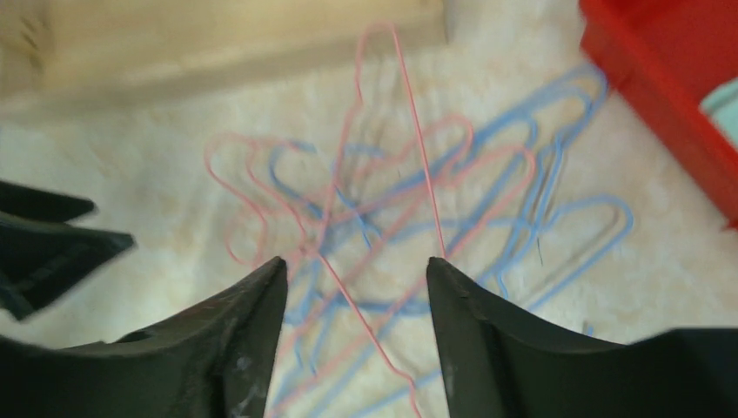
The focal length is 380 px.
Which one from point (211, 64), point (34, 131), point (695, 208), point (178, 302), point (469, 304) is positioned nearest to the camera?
point (469, 304)

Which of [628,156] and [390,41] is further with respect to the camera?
[390,41]

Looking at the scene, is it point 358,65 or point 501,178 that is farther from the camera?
point 358,65

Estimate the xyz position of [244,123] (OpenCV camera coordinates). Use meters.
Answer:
(-0.144, -0.102, 0.436)

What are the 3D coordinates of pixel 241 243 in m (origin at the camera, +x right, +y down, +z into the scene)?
(-0.142, 0.035, 0.419)

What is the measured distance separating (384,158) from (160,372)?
1.145 feet

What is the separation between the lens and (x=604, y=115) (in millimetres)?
345

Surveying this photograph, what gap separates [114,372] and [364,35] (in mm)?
372

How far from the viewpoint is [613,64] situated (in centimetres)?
32.0

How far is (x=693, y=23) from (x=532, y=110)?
15.3 cm

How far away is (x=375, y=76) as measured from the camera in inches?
15.92

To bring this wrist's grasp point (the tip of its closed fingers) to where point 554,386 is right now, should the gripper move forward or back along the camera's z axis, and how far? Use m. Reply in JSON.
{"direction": "back", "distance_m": 0.096}

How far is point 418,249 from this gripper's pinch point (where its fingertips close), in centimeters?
23.0

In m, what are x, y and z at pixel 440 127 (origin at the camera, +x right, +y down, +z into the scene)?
(0.072, -0.085, 0.381)

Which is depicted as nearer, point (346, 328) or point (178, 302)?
point (346, 328)

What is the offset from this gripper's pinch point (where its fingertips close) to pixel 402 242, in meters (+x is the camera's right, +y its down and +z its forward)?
(0.037, 0.010, 0.228)

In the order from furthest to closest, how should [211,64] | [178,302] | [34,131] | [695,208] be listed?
[34,131] → [178,302] → [211,64] → [695,208]

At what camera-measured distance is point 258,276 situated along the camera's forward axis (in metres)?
0.119

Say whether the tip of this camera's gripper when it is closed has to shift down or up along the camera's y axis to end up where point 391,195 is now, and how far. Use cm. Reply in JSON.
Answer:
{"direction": "up", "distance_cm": 3.7}

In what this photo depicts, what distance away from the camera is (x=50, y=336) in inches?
18.41

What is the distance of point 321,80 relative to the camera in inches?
16.48

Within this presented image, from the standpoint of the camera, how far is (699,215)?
1.045ft

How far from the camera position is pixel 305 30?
426 mm

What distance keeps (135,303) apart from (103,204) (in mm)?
135

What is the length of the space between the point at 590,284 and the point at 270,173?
0.337 meters

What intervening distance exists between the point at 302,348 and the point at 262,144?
0.744 ft

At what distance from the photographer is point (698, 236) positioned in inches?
12.48
